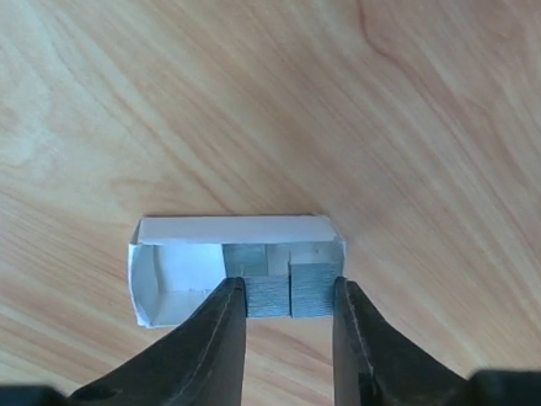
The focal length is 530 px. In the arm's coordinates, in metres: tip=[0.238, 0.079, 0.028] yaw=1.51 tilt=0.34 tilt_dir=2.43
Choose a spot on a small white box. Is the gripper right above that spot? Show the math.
Small white box: pixel (181, 266)
Spot straight below the gripper: (265, 291)
Gap right in the picture ≈ -0.022 m
Gap up in the picture ≈ 0.006 m
Picture right, in the arm's axes = (cos(yaw), sin(yaw)) = (cos(1.51), sin(1.51)) = (0.061, 0.998)
Picture up, in the arm's axes = (-sin(yaw), cos(yaw)) = (-0.998, 0.061)
Move = gap right · picture right + gap up · picture up = -0.022 · (0.061, 0.998) + 0.006 · (-0.998, 0.061) = (-0.007, -0.022) m
New position = tip + move = (0.238, 0.079) + (-0.007, -0.022) = (0.231, 0.057) m
Length of the move = √((-0.007)² + (-0.022)²) = 0.023 m
Lined up (within 0.02 m)? 0.023 ≥ 0.02, so no
